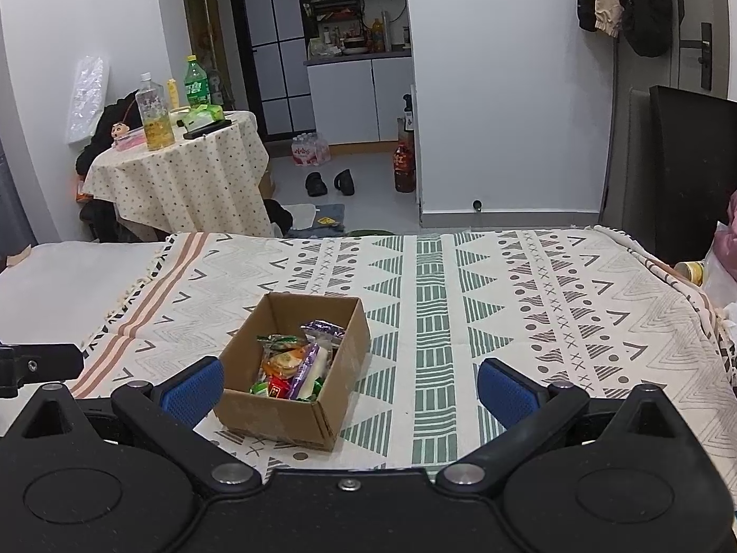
### Moving the small cardboard box seen at [304, 423] so it sits at the green bottle: farther from the camera, or closer to the camera?
farther

### Down or up in the picture: which way must the small cardboard box seen at [304, 423] go to end up at the green bottle?
up

### Is the small cardboard box seen at [304, 423] thinner than 8 cm across? Reply YES or NO.
NO

